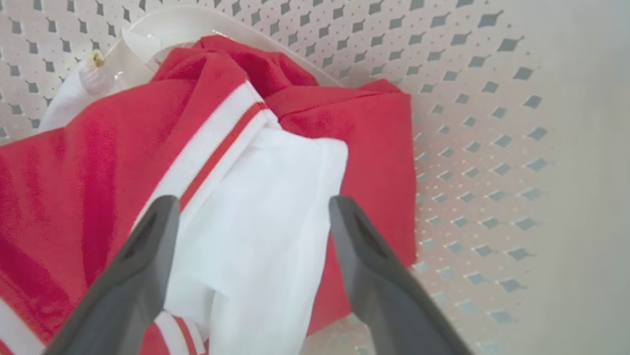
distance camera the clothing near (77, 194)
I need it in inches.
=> around 5.1 inches
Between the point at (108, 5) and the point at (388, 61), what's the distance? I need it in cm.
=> around 13.5 centimeters
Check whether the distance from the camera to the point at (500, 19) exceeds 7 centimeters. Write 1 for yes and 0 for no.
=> 1
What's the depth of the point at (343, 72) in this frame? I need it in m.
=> around 0.199 meters
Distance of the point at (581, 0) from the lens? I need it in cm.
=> around 12.6 centimeters
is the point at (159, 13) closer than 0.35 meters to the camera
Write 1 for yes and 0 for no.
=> 1
